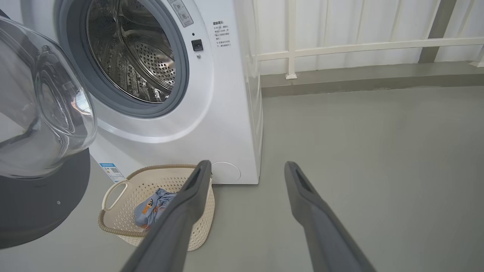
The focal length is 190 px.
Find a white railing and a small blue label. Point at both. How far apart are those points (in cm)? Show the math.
White railing: pixel (340, 47), depth ≈ 103.5 cm
Small blue label: pixel (111, 172), depth ≈ 67.0 cm
Difference in the image plane ≈ 120.7 cm
Depth difference = 103.5 − 67.0 = 36.5 cm
Total distance = √(difference in the image plane² + depth difference²) = √(120.7² + 36.5²) = 126.1 cm
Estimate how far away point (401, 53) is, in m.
1.06
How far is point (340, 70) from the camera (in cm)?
116.9
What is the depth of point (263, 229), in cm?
50.0
